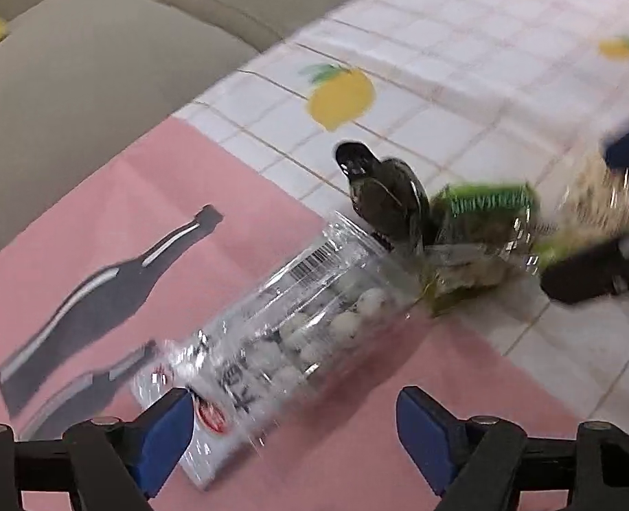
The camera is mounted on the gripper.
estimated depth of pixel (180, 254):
29.1 cm
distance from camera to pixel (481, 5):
40.6 cm
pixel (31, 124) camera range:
43.8 cm
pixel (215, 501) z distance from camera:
20.0 cm
